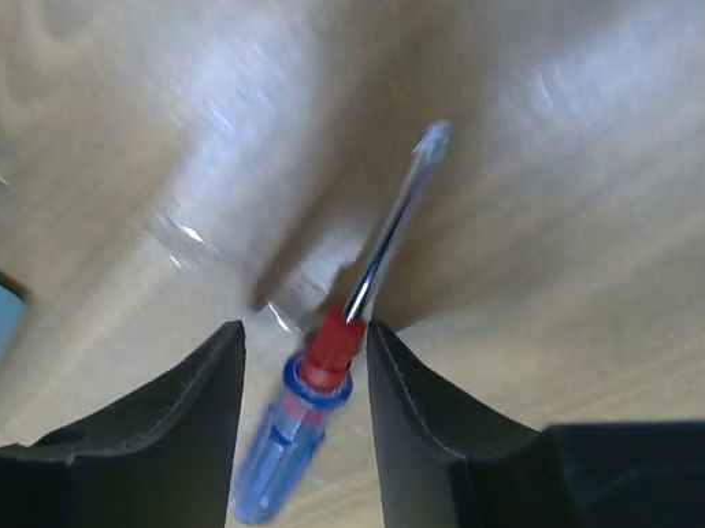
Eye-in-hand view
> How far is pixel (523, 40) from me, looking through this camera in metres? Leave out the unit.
0.105
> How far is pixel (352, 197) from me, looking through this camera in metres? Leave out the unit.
0.130
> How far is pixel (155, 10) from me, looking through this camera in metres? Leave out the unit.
0.111
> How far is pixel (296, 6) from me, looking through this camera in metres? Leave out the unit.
0.107
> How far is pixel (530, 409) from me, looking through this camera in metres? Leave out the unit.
0.162
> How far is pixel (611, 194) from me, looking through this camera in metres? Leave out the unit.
0.121
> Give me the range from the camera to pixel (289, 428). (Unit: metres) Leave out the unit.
0.160
